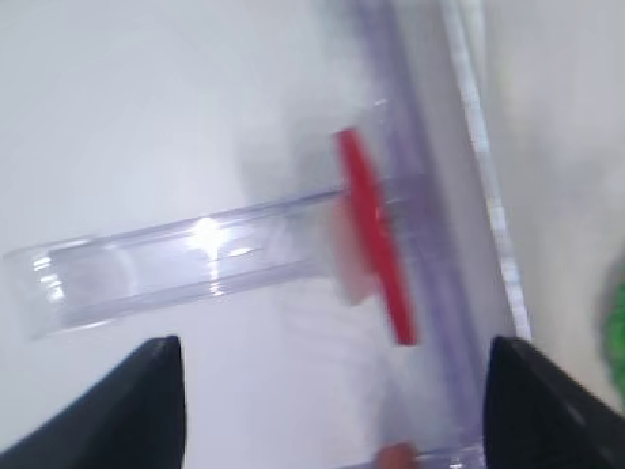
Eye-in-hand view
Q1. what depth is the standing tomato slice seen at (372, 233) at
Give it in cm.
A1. 22.8 centimeters

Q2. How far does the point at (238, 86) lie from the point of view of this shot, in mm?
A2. 273 millimeters

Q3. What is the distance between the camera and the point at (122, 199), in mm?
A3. 284 millimeters

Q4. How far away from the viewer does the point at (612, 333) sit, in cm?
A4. 27.4 centimeters

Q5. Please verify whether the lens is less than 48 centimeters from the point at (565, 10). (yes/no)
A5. Yes

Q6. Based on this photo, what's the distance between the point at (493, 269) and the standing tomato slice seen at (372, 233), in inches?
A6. 3.3 inches

